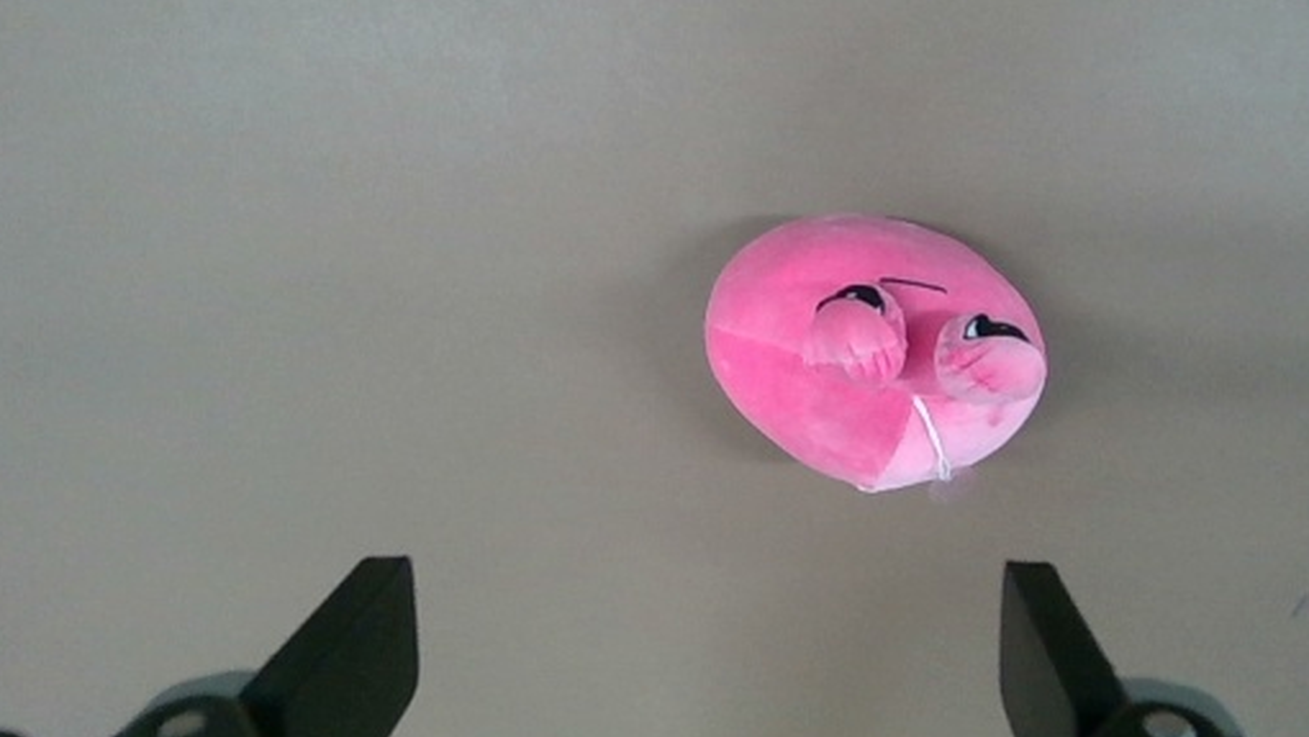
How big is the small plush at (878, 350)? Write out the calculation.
Actual span ≈ 17.1 cm
Edge pixels: (754, 242), (992, 450)
Span in the image = √((992 − 754)² + (450 − 242)²) = 316 px
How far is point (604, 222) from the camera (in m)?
0.629
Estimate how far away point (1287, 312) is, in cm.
64.3
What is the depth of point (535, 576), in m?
0.661
